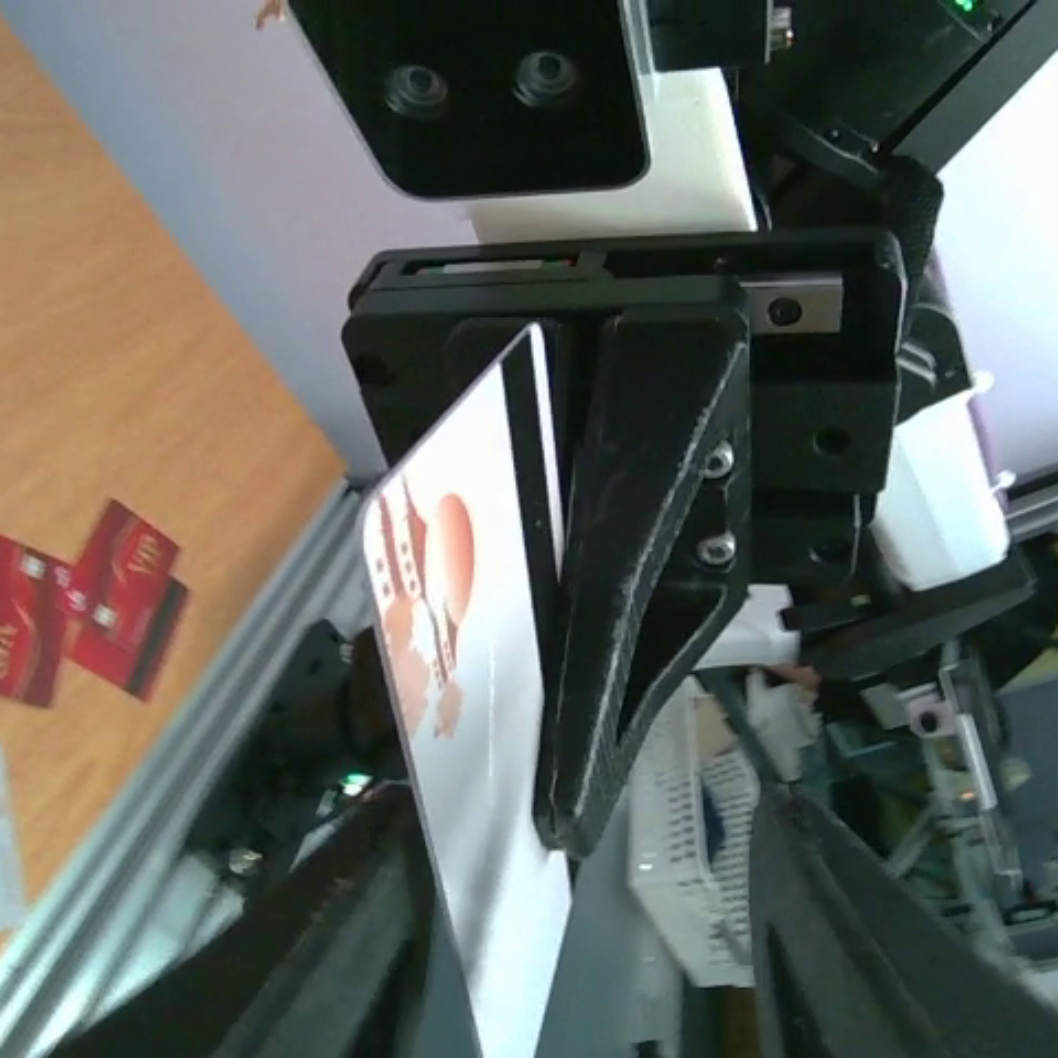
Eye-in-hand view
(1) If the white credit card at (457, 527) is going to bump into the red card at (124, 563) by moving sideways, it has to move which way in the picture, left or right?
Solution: left
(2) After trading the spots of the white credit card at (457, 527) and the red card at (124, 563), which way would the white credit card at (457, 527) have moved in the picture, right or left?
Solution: left
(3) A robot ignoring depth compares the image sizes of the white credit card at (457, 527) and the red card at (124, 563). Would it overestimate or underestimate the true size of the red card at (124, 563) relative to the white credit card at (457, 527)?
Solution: underestimate
